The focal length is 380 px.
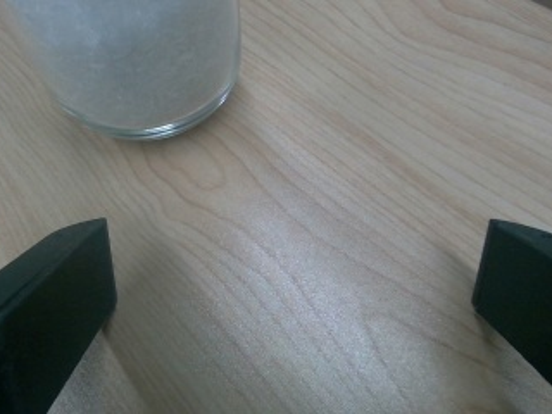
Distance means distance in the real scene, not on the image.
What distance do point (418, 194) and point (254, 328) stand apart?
0.081 meters

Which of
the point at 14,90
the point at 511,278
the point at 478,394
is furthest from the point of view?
the point at 14,90

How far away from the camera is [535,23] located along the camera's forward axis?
19.7 centimetres

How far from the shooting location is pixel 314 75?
0.573ft

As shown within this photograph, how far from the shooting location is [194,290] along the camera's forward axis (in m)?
0.127

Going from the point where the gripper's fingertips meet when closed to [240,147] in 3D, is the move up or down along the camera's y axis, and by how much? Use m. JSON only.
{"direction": "up", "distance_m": 0.031}

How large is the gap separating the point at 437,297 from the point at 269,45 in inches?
5.29

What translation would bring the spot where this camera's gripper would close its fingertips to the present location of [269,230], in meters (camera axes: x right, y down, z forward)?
(-0.006, 0.002, 0.026)

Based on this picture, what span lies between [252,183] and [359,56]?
8.7cm

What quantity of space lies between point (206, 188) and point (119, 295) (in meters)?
0.049

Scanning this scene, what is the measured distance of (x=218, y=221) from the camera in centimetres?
13.9

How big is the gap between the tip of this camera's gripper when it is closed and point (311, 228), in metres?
0.028

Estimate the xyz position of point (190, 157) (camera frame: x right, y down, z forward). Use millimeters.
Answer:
(-35, -20, 151)

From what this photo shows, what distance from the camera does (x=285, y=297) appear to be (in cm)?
12.7

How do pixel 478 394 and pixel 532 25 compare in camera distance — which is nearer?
pixel 478 394

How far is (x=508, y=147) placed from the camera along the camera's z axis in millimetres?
160

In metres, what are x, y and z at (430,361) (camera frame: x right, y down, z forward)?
(0.049, 0.049, 0.120)

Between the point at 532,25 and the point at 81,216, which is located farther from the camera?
the point at 532,25

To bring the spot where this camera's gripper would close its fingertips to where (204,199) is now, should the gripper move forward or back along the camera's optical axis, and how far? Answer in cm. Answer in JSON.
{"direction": "forward", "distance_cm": 3.0}

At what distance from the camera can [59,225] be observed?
0.444 feet

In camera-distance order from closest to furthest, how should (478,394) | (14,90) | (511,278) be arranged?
(511,278) < (478,394) < (14,90)

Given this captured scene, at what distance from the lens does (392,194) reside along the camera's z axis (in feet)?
0.484

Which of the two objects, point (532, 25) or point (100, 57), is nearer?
point (100, 57)

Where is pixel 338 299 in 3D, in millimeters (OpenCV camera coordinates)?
(21, 31, 128)

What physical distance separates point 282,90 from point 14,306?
0.138 m

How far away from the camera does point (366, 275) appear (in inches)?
5.19

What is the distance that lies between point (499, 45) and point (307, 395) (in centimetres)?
18.6
